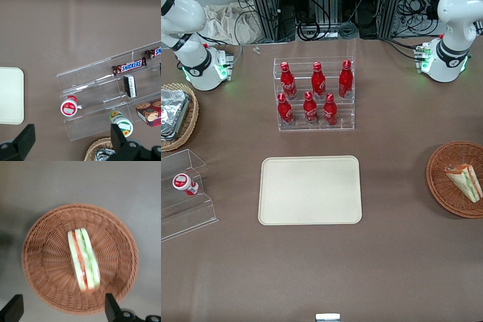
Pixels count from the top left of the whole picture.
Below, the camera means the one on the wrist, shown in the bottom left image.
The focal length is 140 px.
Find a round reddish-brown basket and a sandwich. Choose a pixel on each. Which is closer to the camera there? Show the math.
Round reddish-brown basket: pixel (46, 269), depth ≈ 40.3 cm
Sandwich: pixel (84, 260), depth ≈ 30.5 cm
Comparison: 30.5 < 40.3
Closer: sandwich
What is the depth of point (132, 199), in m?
0.36
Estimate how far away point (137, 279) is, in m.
0.41
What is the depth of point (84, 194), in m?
0.36
